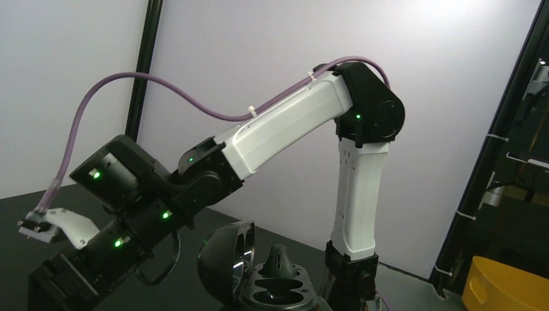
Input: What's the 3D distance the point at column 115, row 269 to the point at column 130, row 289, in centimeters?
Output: Around 18.6cm, point to point.
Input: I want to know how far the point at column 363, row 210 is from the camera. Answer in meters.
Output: The point at column 363, row 210 sits about 0.432m away.
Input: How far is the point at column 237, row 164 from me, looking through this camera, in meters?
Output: Roughly 0.330m from the viewpoint.
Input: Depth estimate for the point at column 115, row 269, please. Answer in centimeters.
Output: 30.6cm.
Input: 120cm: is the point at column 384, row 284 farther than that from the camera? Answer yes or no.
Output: no
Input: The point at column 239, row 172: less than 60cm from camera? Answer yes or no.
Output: yes
